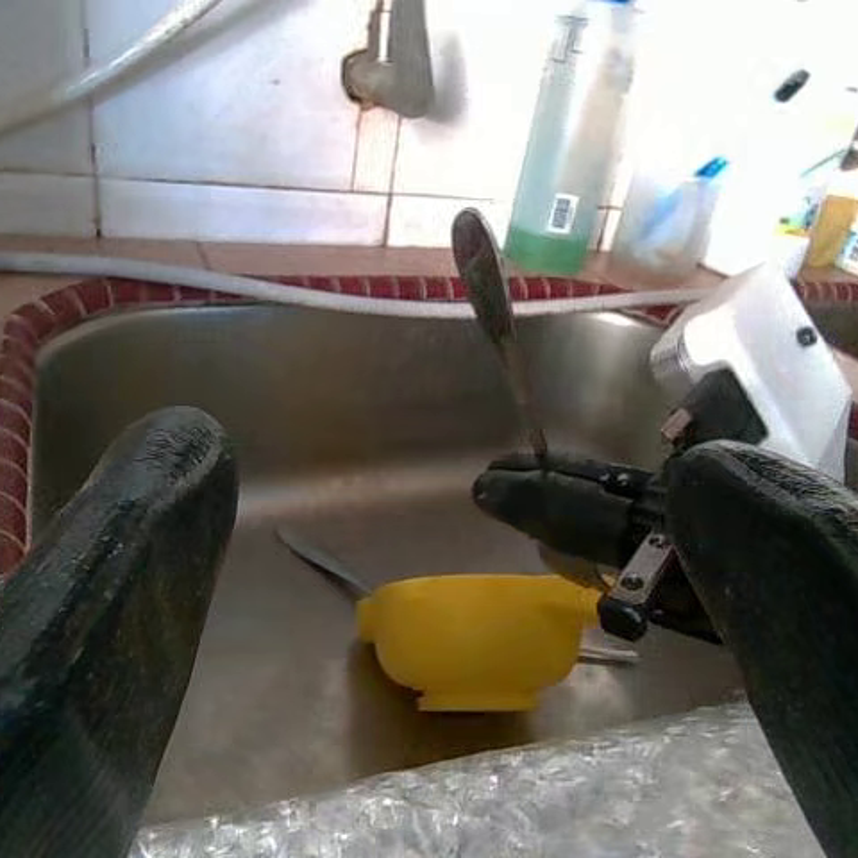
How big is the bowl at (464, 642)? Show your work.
Real span ≈ 10.6 cm
Edge pixels: (369, 642), (580, 642)
Span in the image = 580 - 369 = 211 px
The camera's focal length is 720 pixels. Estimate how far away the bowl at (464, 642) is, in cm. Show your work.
Distance from the camera = focal length × real span / span in the image = 720 × 10.6 / 211 = 36.2 cm
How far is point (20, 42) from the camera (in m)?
0.378
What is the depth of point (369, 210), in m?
0.504
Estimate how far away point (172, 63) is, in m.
0.411
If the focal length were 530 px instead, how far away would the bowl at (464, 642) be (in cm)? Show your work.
Distance from the camera = focal length × real span / span in the image = 530 × 10.6 / 211 = 26.6 cm
